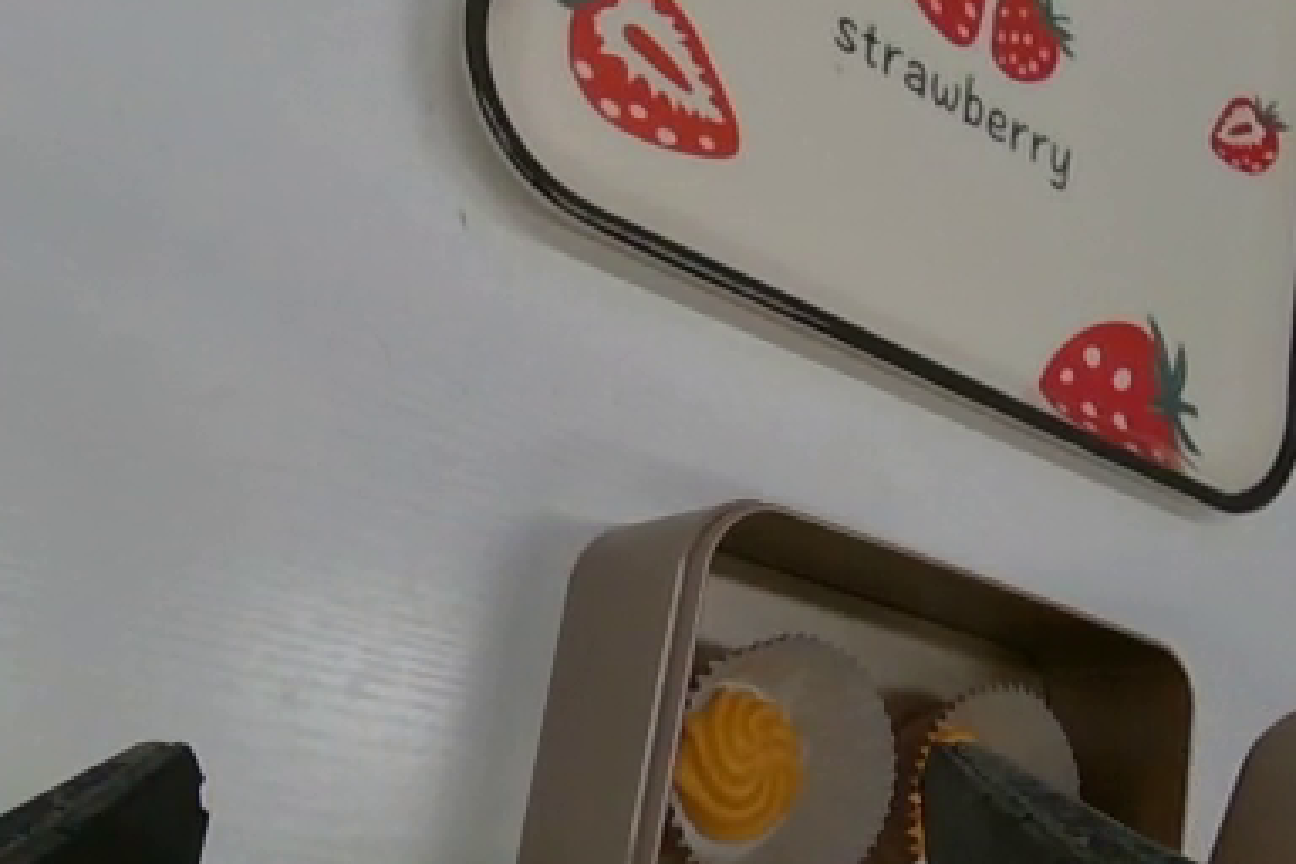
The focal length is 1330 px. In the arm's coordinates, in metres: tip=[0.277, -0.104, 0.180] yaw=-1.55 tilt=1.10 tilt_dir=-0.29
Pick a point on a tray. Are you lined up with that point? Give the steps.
Tray: pixel (771, 48)
Spot straight below the gripper: (194, 780)
Gap right in the image ≈ 0.158 m
Gap up in the image ≈ 0.216 m
Image right, in the arm's axes = (cos(yaw), sin(yaw)) = (cos(-1.55), sin(-1.55)) = (0.021, -1.000)
Image up, in the arm's axes = (-sin(yaw), cos(yaw)) = (1.000, 0.021)
Move = gap right × image right + gap up × image up = 0.158 × (0.021, -1.000) + 0.216 × (1.000, 0.021) = (0.219, -0.153) m
Goal = tip + move = (0.277, -0.104) + (0.219, -0.153) = (0.496, -0.257) m
Length of the move = √(0.219² + (-0.153)²) = 0.267 m
Lined up (within 0.02 m)? 0.267 ≥ 0.02, so no
